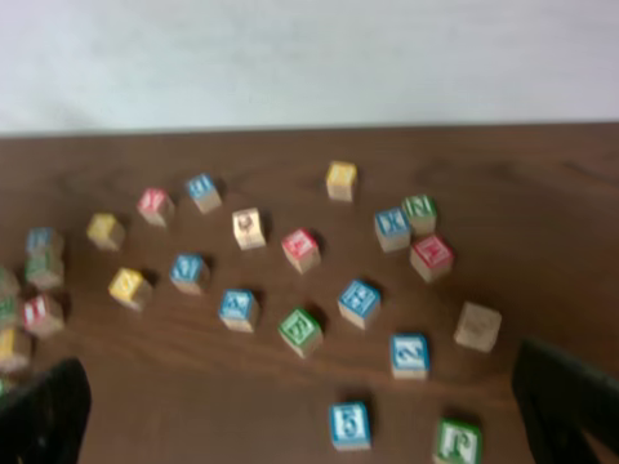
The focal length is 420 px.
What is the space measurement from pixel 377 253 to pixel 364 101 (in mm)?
203

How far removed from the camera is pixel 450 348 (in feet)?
1.316

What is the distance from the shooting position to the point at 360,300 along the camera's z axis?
1.337ft

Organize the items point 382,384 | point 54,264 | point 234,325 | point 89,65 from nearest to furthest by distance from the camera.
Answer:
point 382,384, point 234,325, point 54,264, point 89,65

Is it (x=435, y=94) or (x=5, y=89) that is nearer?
(x=435, y=94)

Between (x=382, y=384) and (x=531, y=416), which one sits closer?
(x=531, y=416)

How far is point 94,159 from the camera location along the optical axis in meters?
0.632

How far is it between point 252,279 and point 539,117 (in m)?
0.403

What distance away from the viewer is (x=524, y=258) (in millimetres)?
440

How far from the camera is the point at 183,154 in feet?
1.985

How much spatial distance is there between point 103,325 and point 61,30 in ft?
1.218

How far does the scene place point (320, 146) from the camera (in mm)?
571

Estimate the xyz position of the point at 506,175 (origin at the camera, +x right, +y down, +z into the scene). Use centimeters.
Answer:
(23.0, -6.6, 49.9)

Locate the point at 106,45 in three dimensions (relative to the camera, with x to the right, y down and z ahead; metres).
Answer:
(-0.259, -0.238, 0.517)

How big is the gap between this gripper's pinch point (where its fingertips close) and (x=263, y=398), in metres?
0.332

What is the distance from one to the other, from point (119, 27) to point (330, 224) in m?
0.350

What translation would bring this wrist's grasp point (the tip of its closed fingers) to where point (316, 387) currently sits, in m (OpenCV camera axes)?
(0.011, 0.113, 0.304)

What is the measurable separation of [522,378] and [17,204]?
27.96 inches

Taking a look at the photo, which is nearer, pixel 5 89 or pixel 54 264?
pixel 54 264

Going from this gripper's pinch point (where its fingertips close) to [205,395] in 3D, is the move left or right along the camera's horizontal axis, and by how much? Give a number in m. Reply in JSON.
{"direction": "left", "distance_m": 0.098}

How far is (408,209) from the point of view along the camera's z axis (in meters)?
0.456

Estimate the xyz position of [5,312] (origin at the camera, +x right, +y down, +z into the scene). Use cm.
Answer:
(-35.1, 9.3, 46.3)

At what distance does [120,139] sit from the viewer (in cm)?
64.6

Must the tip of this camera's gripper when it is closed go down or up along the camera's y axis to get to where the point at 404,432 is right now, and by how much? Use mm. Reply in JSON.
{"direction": "down", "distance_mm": 140}

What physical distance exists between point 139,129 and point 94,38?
6.11 inches

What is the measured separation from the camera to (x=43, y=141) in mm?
678

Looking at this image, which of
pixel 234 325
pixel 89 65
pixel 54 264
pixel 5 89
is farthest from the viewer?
pixel 5 89
